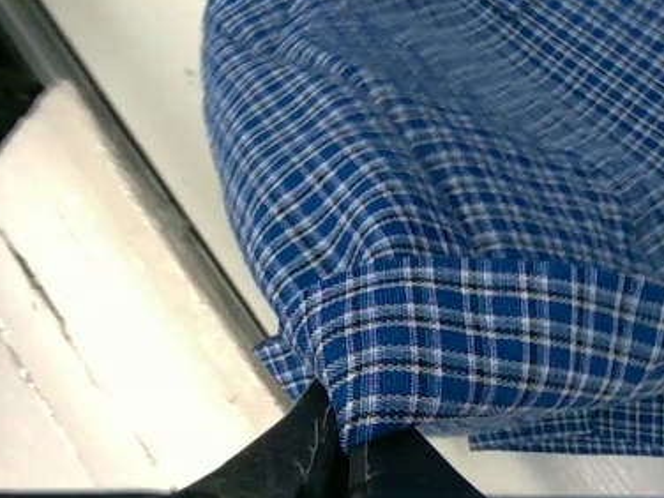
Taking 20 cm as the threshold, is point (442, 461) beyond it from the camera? No.
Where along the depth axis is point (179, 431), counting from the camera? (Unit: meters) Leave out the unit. 0.35
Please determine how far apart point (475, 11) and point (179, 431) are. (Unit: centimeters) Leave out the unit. 24
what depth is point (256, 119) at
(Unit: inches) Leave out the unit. 8
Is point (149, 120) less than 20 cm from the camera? No.
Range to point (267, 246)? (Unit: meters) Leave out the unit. 0.17
